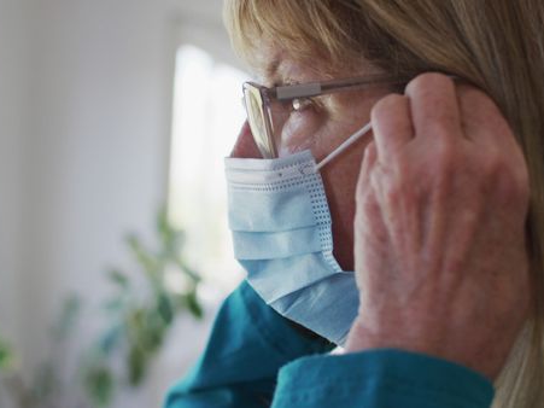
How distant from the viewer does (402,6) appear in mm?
819

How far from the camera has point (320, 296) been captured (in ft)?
3.16

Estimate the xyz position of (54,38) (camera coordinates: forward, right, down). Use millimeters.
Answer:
(3499, -953, -729)

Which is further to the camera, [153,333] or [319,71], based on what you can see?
[153,333]

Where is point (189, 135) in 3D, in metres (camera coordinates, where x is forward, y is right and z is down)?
(4.19, -0.43, -0.36)

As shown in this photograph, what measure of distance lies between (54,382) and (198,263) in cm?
102

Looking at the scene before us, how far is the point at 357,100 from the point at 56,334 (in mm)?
2992

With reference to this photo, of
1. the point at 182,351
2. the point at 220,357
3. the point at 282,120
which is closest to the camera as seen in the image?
the point at 282,120

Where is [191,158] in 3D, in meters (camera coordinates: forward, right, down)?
(4.24, -0.43, -0.24)

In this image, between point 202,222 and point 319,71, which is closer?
point 319,71

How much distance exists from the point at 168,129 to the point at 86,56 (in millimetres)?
576

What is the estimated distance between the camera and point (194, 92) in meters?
4.15

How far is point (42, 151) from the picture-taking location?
354 cm

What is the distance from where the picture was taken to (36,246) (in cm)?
361

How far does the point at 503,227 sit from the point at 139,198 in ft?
10.9

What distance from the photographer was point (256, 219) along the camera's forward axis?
1.01 m

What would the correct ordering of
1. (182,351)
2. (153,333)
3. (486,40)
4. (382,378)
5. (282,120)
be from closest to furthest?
(382,378), (486,40), (282,120), (153,333), (182,351)

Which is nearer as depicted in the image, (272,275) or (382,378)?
(382,378)

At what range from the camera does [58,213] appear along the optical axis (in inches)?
143

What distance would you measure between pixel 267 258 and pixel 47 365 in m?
2.85

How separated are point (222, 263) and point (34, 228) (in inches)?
50.1

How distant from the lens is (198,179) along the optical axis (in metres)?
4.32

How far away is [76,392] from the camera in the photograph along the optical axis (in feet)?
12.2
